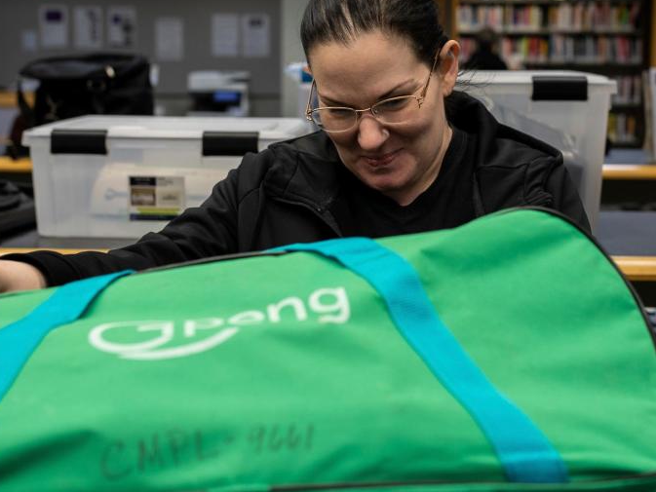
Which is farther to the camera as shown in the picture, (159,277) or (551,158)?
(551,158)

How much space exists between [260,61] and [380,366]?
9132 mm

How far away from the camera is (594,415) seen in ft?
2.00

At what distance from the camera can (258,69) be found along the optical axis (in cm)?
953

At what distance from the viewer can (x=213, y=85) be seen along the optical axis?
7.90 metres

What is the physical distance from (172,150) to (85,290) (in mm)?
1280

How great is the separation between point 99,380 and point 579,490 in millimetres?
302

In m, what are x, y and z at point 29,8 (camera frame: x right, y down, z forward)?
(-3.00, -2.40, 9.59)

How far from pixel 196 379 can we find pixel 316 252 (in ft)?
0.55

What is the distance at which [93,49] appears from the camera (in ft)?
31.6

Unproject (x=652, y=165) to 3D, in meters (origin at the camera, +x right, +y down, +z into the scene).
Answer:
(1.12, -0.28, 3.20)

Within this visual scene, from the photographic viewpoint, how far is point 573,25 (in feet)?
28.0

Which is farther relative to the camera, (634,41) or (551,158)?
(634,41)

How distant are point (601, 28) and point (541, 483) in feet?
28.1

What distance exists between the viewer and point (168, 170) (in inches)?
78.5

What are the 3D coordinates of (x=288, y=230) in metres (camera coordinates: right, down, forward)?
(-0.05, -0.02, 1.26)

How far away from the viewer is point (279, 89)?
9.52m

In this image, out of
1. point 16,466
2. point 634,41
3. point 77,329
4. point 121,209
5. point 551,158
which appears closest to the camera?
point 16,466

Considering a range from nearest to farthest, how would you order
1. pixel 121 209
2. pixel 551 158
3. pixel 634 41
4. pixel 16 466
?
pixel 16 466
pixel 551 158
pixel 121 209
pixel 634 41

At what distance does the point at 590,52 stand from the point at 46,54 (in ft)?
17.4

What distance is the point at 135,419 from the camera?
1.87 ft

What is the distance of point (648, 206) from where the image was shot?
3719 millimetres
